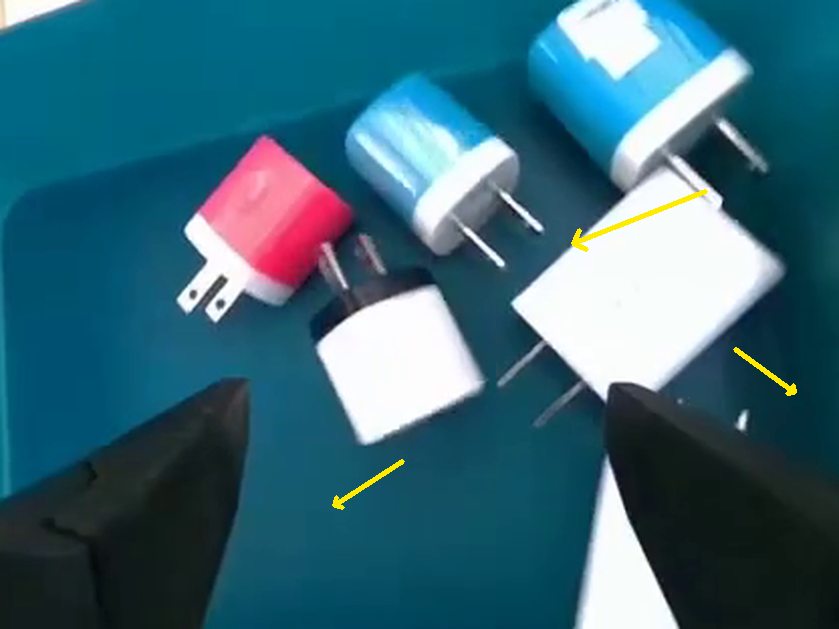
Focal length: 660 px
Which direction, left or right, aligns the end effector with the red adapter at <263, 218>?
left
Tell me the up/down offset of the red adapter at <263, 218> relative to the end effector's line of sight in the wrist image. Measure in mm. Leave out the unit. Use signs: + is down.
-16
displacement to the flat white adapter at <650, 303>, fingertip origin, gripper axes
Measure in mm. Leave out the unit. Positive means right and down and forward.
50, -5, 36
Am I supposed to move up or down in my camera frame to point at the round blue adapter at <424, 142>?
up
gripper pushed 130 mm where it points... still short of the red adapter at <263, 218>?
no
